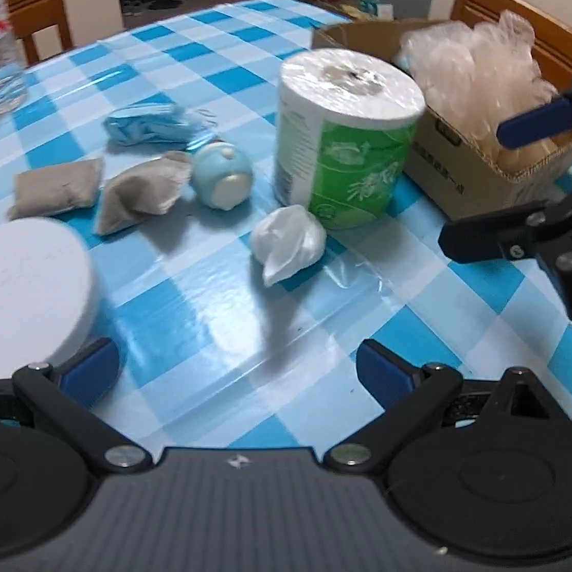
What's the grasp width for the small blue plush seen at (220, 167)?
4.2 cm
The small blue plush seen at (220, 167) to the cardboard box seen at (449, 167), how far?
17.0 cm
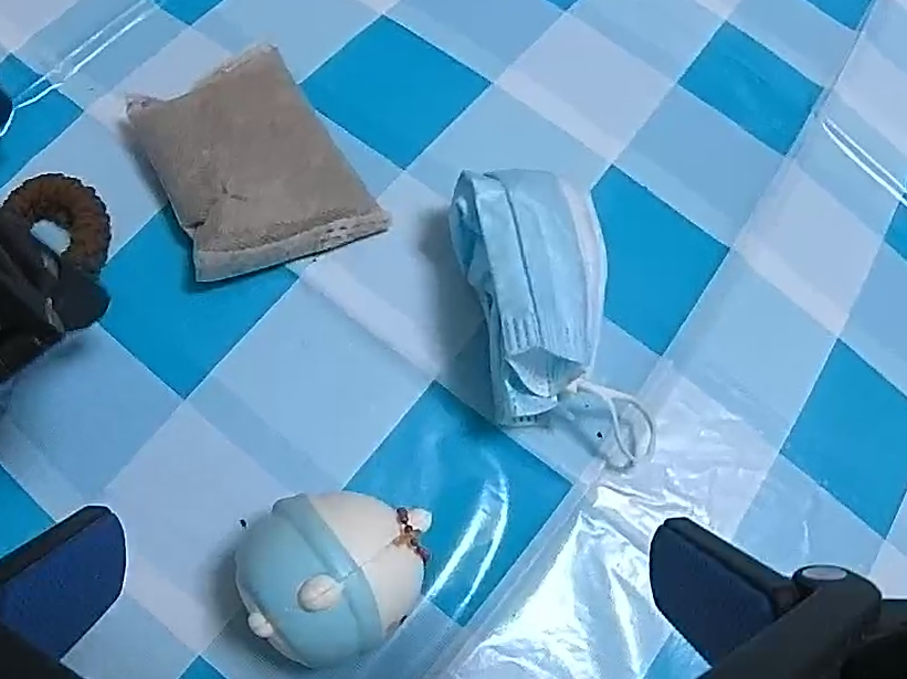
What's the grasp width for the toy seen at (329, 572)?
4.7 cm
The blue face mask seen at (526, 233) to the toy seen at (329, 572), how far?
11.4 cm
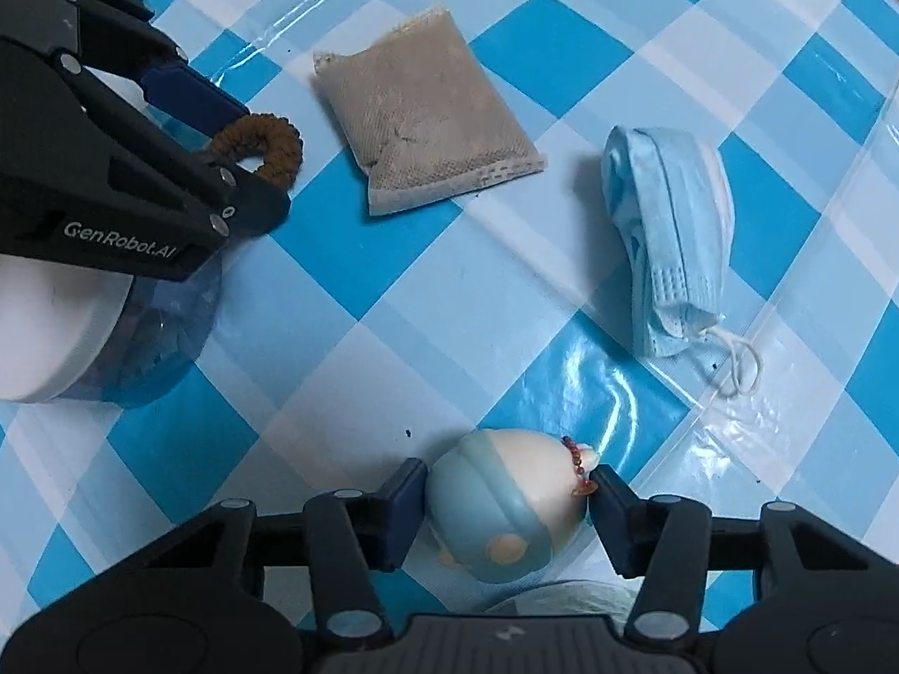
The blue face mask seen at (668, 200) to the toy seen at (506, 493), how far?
10.1 cm
